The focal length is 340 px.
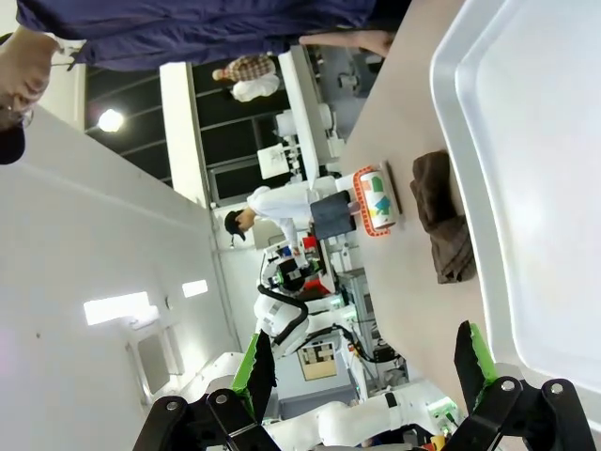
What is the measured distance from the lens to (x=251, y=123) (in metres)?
5.293

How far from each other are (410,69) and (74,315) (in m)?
2.269

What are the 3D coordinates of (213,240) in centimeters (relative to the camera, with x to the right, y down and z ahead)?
(-129.5, 6.5, 533.1)

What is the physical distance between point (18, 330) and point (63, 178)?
1143 mm

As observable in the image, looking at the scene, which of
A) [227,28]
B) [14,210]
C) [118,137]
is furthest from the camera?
[118,137]

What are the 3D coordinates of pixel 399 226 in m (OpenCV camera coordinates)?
(0.202, -0.018, 0.645)

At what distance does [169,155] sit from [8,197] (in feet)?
11.940

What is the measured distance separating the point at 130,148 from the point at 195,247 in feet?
6.452

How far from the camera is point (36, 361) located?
1.386 m

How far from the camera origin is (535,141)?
0.225 m

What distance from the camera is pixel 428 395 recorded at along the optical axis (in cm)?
81.1

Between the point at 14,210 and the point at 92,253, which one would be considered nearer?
the point at 14,210

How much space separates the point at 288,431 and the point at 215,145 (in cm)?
505.8

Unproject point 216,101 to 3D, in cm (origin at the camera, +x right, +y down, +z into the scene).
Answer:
(-128.1, -217.5, 519.0)

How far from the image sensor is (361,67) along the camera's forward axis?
2038 mm

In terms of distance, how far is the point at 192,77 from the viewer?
507.4 cm

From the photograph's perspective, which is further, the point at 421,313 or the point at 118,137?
the point at 118,137

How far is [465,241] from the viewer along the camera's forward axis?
0.367 metres

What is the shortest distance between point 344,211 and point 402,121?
21.7cm

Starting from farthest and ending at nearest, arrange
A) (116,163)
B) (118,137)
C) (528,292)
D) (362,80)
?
(118,137)
(116,163)
(362,80)
(528,292)

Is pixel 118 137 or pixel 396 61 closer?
pixel 396 61

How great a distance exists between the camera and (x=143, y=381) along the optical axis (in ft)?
8.033

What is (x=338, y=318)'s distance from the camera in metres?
2.386
